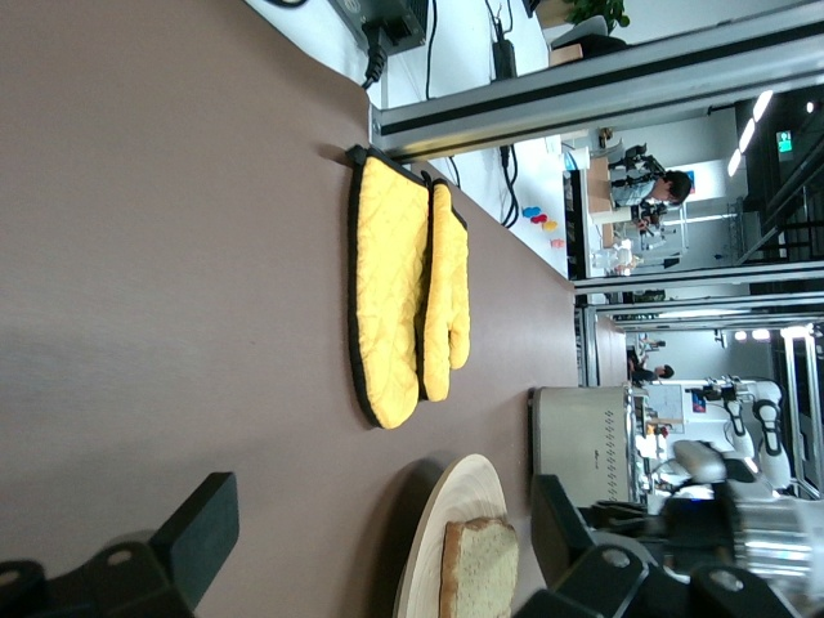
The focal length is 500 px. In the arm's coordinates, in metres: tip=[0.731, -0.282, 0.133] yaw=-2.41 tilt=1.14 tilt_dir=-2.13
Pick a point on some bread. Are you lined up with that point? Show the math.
Bread: pixel (479, 565)
Going straight down, the gripper lands at: (117, 480)
Gap right in the image ≈ 0.388 m
Gap up in the image ≈ -0.141 m
Image right, in the arm's axes = (cos(yaw), sin(yaw)) = (cos(-2.41), sin(-2.41)) = (-0.744, -0.668)
Image up, in the arm's axes = (-sin(yaw), cos(yaw)) = (0.668, -0.744)
Move = gap right × image right + gap up × image up = 0.388 × (-0.744, -0.668) + (-0.141) × (0.668, -0.744) = (-0.383, -0.154) m
Target = tip + move = (0.731, -0.282) + (-0.383, -0.154) = (0.348, -0.436) m
Length of the move = √((-0.383)² + (-0.154)²) = 0.413 m
Lined up (within 0.02 m)? 0.413 ≥ 0.02, so no
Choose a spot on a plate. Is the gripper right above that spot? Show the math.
Plate: pixel (468, 492)
Going straight down, the gripper lands at: (117, 480)
Gap right in the image ≈ 0.382 m
Gap up in the image ≈ -0.065 m
Image right, in the arm's axes = (cos(yaw), sin(yaw)) = (cos(-2.41), sin(-2.41)) = (-0.744, -0.668)
Image up, in the arm's axes = (-sin(yaw), cos(yaw)) = (0.668, -0.744)
Move = gap right × image right + gap up × image up = 0.382 × (-0.744, -0.668) + (-0.065) × (0.668, -0.744) = (-0.328, -0.207) m
Target = tip + move = (0.731, -0.282) + (-0.328, -0.207) = (0.403, -0.489) m
Length of the move = √((-0.328)² + (-0.207)²) = 0.388 m
Lined up (within 0.02 m)? 0.388 ≥ 0.02, so no
